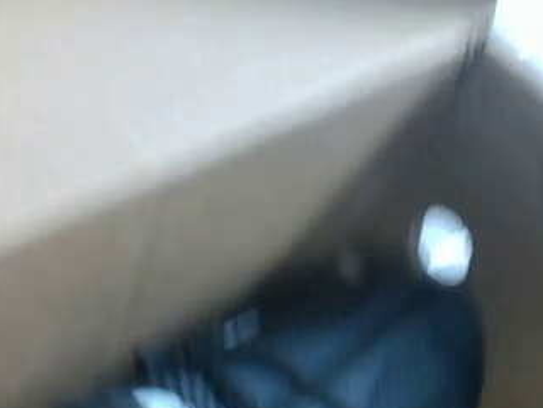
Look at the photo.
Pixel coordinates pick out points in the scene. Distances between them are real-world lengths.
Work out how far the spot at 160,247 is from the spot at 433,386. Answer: 4.3 inches
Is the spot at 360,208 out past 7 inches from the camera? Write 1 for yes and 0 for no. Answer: 1
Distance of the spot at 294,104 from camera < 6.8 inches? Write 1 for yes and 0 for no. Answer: 0
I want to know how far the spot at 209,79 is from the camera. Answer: 12.0 inches
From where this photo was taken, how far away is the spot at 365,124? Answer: 13.0 inches
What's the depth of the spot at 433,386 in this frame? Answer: 13.4 inches
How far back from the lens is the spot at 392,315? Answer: 14.1 inches
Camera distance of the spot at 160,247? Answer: 11.5 inches
